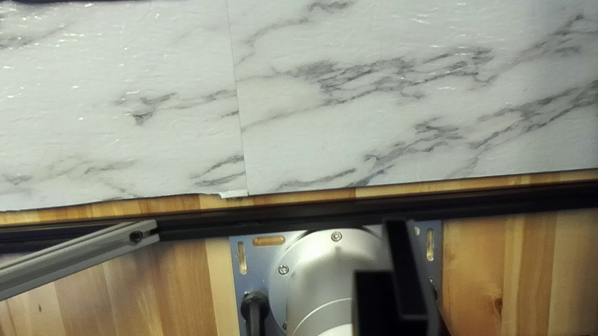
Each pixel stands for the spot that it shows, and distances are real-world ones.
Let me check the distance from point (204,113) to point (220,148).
~3.2 centimeters

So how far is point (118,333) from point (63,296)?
~5.9 centimeters

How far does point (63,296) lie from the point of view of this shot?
~56.3 centimeters

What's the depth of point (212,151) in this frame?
~52.6 centimeters

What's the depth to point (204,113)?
~51.7 centimeters

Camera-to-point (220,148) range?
~52.5 centimeters

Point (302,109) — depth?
~51.9 centimeters

